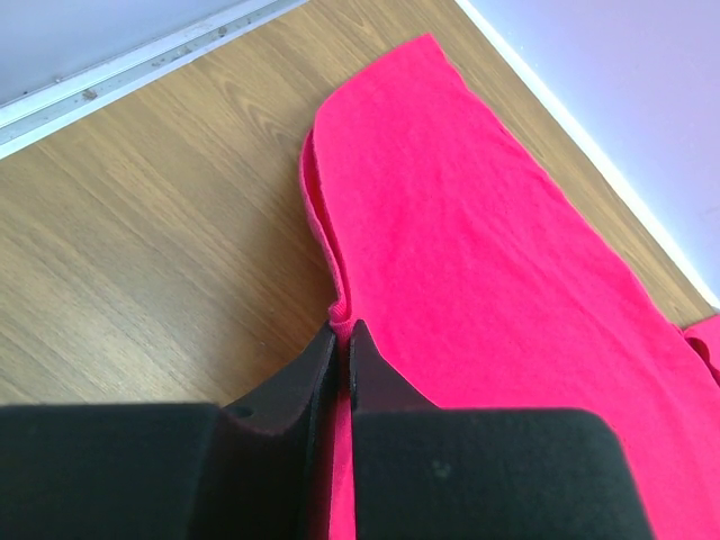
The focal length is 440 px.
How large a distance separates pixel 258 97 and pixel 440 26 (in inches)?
9.88

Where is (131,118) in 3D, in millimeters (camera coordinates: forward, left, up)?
(272, 145, 98)

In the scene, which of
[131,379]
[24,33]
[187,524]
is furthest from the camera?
[24,33]

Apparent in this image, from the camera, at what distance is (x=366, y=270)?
314mm

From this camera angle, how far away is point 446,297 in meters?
0.344

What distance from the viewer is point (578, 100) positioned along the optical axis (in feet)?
1.738

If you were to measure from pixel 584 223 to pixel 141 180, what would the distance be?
1.368 ft

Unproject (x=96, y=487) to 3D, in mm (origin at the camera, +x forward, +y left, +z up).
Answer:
(30, 18, -15)

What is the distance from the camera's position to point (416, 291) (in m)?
0.333

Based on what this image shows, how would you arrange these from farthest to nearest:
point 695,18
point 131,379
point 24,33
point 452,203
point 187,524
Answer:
point 695,18, point 452,203, point 24,33, point 131,379, point 187,524

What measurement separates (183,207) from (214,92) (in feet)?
0.306

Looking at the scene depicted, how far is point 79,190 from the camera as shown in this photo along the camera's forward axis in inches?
9.65

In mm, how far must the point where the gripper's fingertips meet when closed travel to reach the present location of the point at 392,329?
165

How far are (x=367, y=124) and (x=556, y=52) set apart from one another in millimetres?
300

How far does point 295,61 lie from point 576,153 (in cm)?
35.2

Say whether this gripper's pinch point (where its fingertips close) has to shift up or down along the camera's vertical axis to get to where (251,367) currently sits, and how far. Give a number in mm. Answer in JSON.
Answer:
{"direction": "down", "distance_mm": 36}

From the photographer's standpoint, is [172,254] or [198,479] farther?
[172,254]

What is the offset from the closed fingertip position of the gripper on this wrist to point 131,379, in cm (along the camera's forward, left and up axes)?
(8.0, 11.5, -3.6)

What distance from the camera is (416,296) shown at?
331 mm

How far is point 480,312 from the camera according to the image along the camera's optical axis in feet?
1.167

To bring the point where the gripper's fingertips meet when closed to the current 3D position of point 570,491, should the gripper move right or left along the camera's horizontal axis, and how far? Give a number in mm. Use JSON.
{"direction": "right", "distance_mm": 20}

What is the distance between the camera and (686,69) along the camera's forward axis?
0.453 meters

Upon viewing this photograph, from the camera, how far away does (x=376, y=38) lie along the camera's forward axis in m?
0.407

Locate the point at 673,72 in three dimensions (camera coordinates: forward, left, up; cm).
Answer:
(46.1, -32.9, 21.5)

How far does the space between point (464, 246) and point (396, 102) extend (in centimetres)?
14.0

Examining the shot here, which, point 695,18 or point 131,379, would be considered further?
point 695,18

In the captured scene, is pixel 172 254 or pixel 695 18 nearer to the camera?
pixel 172 254
